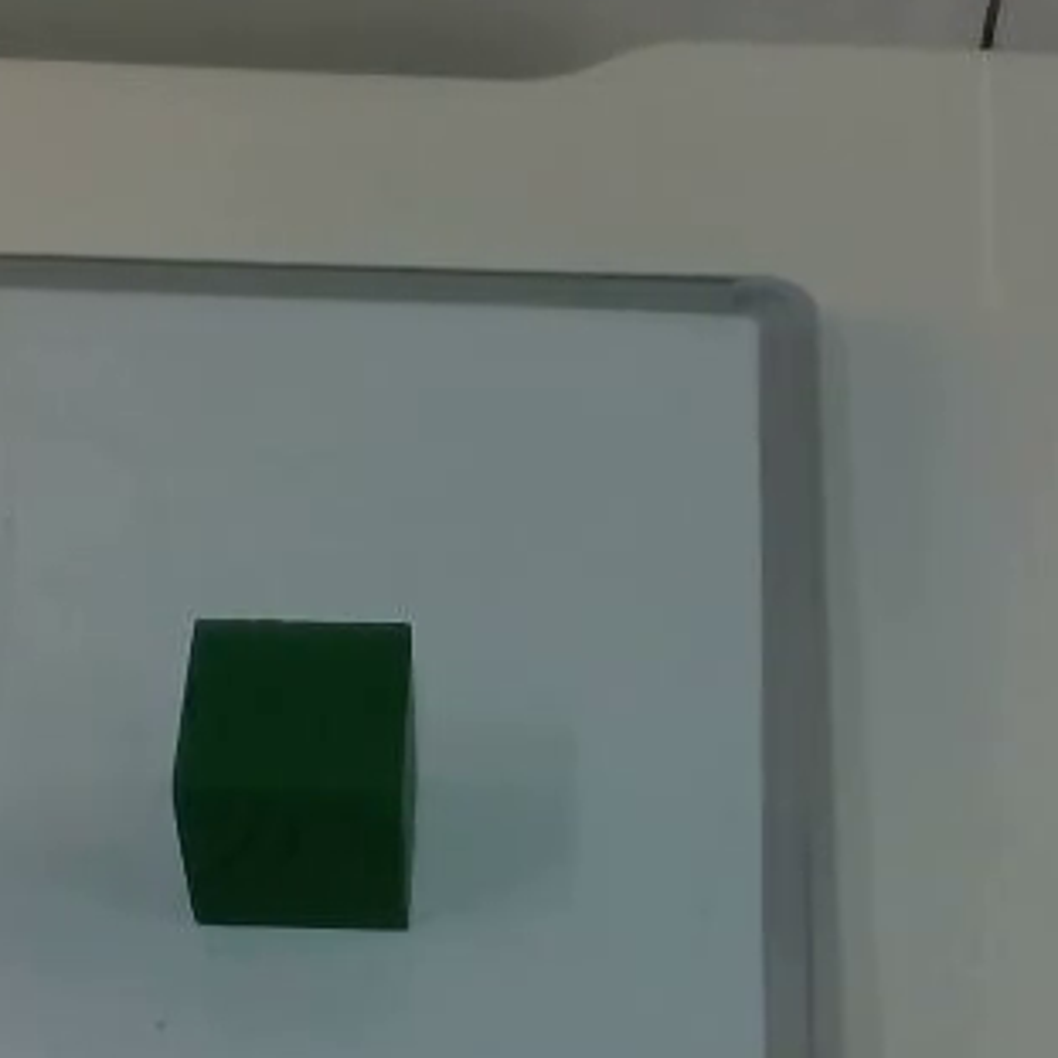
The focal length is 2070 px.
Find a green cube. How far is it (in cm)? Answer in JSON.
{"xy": [301, 773], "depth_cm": 42.9}
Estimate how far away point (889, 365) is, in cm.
59.1
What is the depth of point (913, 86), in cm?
67.9
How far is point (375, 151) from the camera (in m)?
0.669
